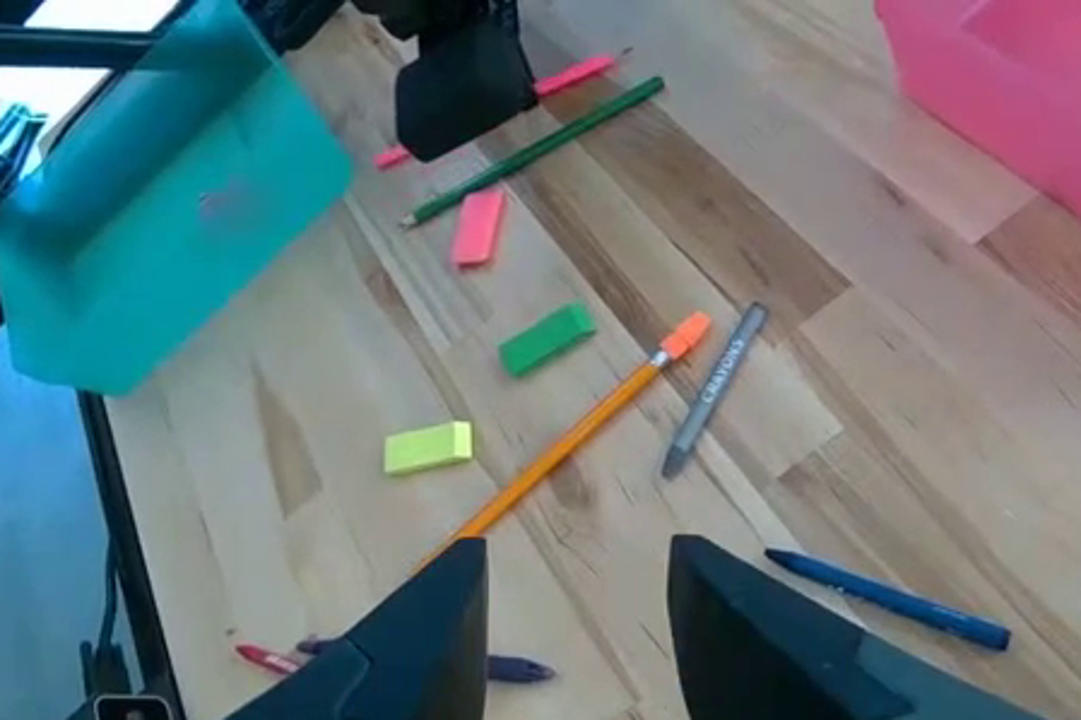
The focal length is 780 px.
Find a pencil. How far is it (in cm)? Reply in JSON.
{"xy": [612, 107], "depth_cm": 42.9}
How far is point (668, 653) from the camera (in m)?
0.321
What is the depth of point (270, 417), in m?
0.472
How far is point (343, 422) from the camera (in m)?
0.445
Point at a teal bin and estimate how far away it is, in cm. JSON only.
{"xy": [201, 167], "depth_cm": 57.1}
